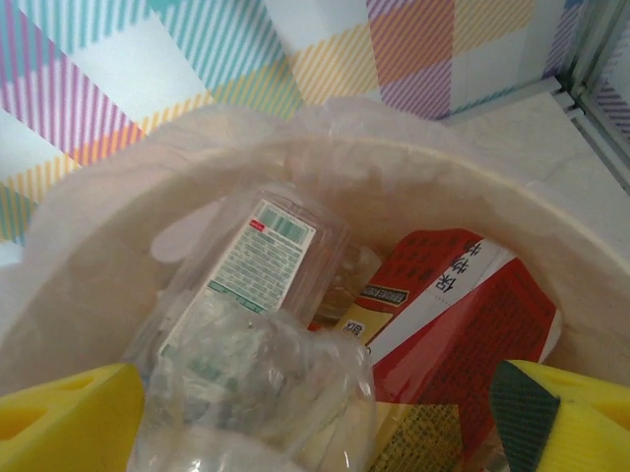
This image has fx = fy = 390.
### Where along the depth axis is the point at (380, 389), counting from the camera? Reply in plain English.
Looks like 13.1 centimeters.

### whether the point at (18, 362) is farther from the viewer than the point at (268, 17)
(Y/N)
N.

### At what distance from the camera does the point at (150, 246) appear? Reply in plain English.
19.2 centimeters.

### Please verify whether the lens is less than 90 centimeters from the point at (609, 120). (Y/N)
Y.

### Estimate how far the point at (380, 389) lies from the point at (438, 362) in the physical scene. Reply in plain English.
Roughly 2.2 centimeters in a straight line.

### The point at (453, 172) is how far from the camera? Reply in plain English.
Estimated at 14.3 centimeters.

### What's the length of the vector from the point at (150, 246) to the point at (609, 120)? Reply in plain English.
Roughly 53.0 centimeters in a straight line.

